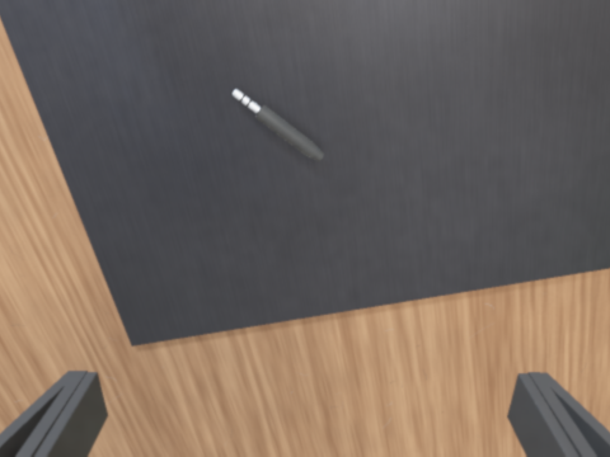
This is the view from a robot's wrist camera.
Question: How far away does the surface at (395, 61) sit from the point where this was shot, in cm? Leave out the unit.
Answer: 20.3

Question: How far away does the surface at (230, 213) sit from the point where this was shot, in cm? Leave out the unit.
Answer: 23.0

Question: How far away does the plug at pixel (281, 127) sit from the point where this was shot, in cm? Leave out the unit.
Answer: 20.7

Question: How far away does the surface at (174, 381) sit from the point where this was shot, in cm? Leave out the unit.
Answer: 27.5

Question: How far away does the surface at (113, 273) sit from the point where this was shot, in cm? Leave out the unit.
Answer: 24.2

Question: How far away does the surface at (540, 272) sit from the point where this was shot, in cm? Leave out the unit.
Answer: 25.0

